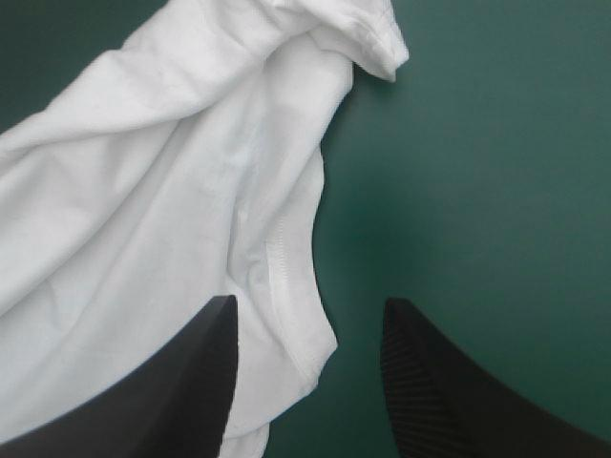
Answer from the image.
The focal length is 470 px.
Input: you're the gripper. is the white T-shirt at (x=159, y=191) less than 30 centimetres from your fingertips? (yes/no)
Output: yes
